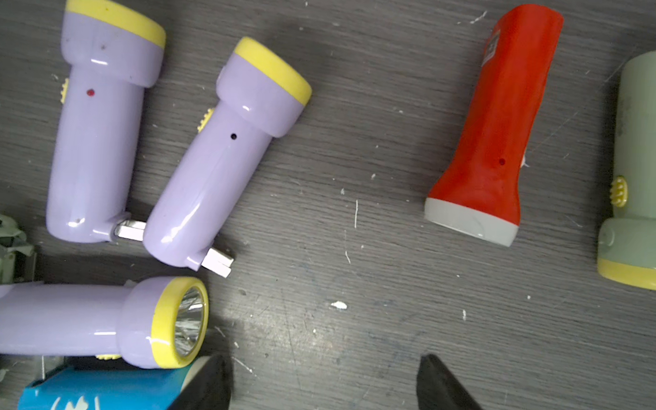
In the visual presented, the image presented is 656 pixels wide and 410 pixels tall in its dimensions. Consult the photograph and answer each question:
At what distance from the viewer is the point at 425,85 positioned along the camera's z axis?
192 mm

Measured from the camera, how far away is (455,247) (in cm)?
20.1

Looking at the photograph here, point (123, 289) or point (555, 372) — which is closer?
point (123, 289)

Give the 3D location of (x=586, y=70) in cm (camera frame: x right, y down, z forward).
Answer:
(15.9, -7.8, 18.9)

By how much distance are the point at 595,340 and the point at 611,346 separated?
11mm

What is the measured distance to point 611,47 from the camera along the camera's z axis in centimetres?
18.7

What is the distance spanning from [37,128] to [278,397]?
22.5 centimetres

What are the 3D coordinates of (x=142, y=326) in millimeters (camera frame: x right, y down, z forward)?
(-96, 58, 168)

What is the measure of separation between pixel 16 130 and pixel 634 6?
0.394m

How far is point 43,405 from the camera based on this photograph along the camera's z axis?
7.11 inches

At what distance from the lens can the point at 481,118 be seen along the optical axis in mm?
166

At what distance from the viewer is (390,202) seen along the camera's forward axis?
20.0cm

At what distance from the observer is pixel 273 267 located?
0.206 metres

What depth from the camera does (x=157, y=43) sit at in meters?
0.166

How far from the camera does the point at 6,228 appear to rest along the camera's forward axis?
18.9 cm

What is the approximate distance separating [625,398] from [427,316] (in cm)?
13.7

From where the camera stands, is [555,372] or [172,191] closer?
[172,191]

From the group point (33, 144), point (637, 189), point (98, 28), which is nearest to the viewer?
point (98, 28)

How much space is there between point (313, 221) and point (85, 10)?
15.5cm

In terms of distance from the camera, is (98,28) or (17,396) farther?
(17,396)

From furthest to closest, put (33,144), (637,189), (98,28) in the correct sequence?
(33,144) → (637,189) → (98,28)

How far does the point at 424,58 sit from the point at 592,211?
139 millimetres

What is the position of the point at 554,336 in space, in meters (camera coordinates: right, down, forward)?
(0.145, 0.078, 0.205)
